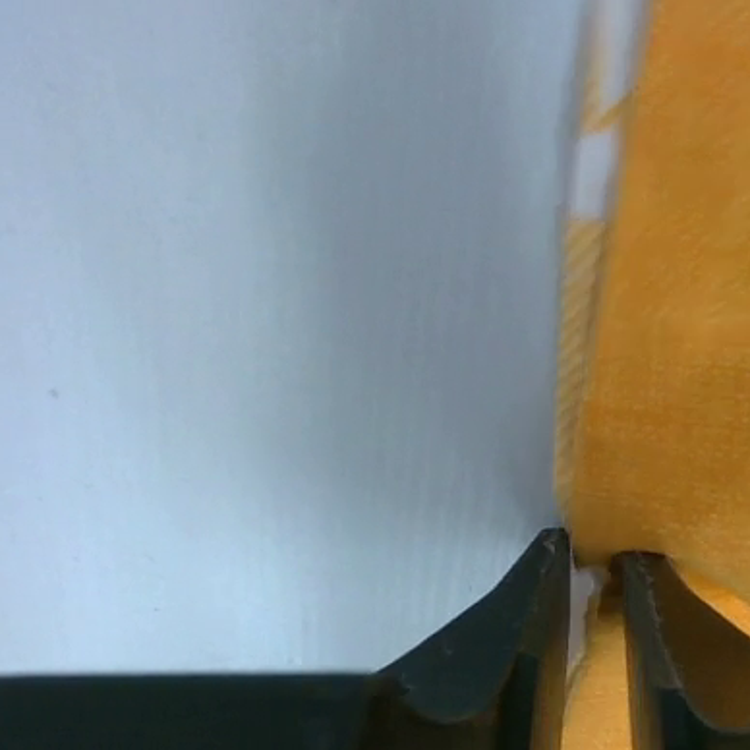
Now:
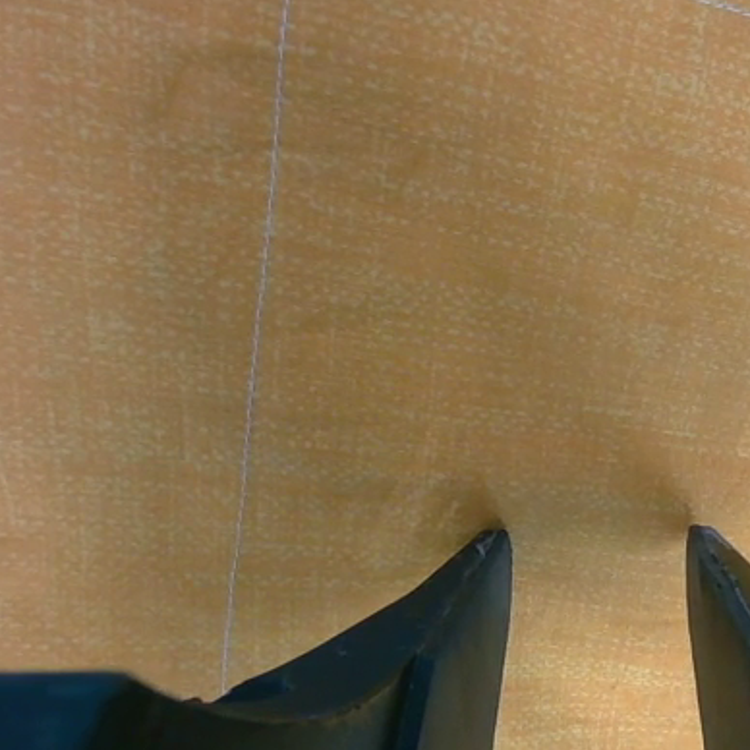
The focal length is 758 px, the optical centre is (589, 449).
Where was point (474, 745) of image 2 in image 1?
on the gripper
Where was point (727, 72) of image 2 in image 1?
out of view
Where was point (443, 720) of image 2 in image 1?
on the gripper
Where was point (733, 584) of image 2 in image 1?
on the gripper
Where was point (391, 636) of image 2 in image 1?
on the gripper
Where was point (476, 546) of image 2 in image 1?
on the gripper
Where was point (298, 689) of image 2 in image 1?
on the gripper
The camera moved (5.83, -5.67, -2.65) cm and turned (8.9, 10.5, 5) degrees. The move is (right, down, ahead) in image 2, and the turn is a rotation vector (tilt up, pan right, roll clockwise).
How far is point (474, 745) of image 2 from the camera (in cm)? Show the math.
Same point in image 1: it moves with the camera, so can't triangulate
Depth by eye: about 11.3 cm
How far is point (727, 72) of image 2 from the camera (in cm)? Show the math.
Same point in image 1: out of view, so can't triangulate
Depth by eye: about 12.1 cm
